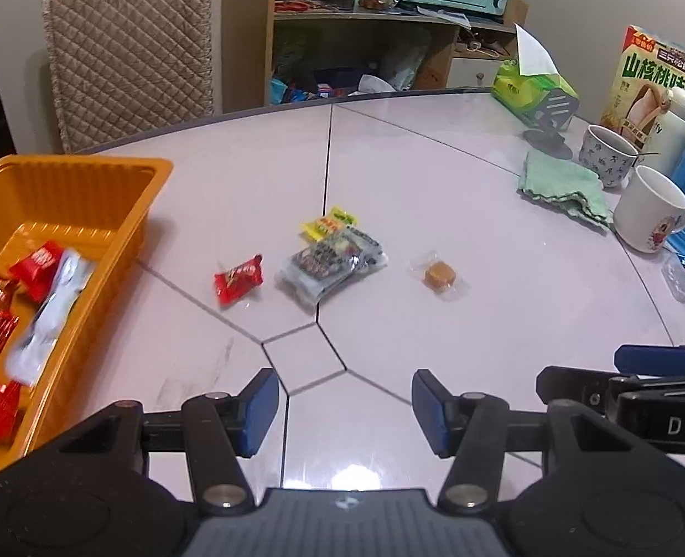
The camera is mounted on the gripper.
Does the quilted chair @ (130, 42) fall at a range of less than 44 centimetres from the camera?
no

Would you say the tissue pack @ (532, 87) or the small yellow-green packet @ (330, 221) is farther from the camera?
Looks like the tissue pack.

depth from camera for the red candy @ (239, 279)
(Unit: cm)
Close to 30.1 centimetres.

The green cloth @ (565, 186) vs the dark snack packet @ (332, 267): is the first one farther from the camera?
yes

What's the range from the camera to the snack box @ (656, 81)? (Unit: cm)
The snack box @ (656, 81) sits about 47.7 centimetres away.

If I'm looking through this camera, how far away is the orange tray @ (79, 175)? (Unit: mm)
I'd say 307 millimetres.

